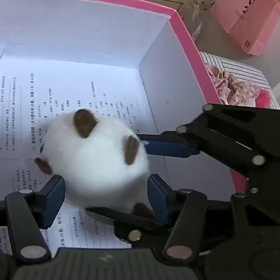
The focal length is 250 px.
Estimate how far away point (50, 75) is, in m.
0.29
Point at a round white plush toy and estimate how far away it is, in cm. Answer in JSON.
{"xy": [99, 163], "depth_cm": 15.2}
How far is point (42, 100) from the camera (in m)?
0.27
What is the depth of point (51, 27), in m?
0.26
